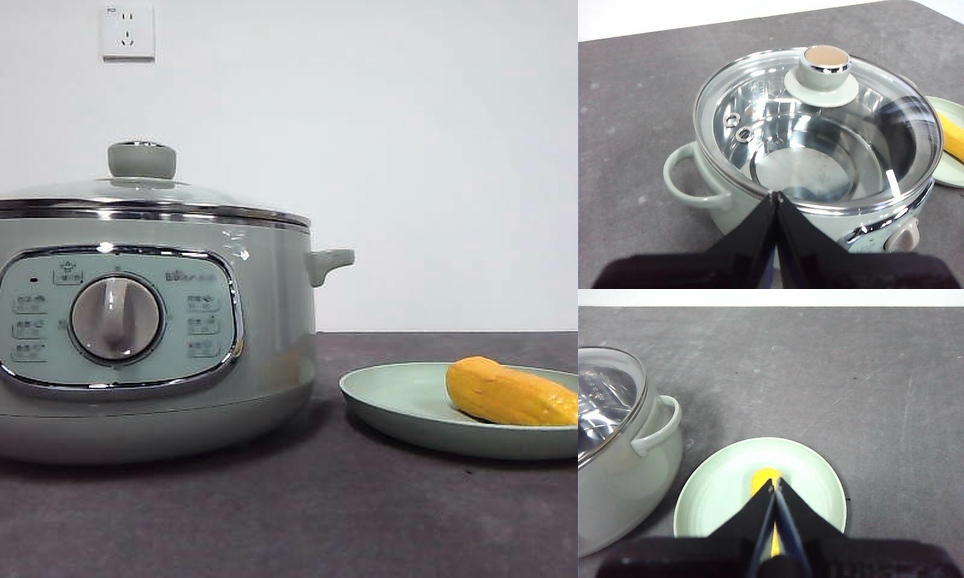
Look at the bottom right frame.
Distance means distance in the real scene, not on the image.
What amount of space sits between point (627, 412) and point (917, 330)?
57.6 centimetres

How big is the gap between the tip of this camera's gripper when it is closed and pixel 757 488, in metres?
0.190

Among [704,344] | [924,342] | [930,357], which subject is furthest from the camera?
[704,344]

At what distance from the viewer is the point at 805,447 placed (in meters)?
0.367

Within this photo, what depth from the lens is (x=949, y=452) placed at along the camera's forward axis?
1.218ft

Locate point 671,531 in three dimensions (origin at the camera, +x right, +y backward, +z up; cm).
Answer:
(-12.7, -33.5, -12.1)

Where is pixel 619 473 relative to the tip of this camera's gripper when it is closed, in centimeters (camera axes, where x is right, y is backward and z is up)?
(-15.3, -13.5, -1.5)

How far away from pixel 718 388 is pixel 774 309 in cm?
32.6

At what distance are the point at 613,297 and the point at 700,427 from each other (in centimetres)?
63.8

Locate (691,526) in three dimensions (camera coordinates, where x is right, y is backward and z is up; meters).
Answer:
(-0.101, -0.324, -0.112)

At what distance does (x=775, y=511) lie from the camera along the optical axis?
114 mm

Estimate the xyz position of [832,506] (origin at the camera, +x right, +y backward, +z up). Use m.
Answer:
(0.068, -0.326, -0.089)

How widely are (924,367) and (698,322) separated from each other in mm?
529

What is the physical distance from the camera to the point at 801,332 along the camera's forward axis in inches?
24.33

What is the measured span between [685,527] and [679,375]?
33.8 cm

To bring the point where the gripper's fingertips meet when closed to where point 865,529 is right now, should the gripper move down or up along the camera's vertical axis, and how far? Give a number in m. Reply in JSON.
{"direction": "down", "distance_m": 0.086}

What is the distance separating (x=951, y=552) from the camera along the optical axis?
11.40 inches

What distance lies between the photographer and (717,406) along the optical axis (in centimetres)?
47.8

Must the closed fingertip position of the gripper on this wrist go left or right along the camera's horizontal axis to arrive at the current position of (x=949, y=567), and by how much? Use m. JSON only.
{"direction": "right", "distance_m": 0.034}

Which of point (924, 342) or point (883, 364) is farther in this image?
point (924, 342)

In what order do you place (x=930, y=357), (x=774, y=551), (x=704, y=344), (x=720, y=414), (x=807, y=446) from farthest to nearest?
(x=704, y=344) > (x=930, y=357) > (x=720, y=414) > (x=807, y=446) > (x=774, y=551)

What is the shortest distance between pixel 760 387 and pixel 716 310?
0.361 metres

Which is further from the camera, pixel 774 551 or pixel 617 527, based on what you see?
pixel 617 527

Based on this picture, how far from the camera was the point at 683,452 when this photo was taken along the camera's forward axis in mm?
415

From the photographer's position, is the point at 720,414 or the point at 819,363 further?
the point at 819,363

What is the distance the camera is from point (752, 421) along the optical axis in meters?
0.447

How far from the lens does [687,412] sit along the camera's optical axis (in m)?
0.475
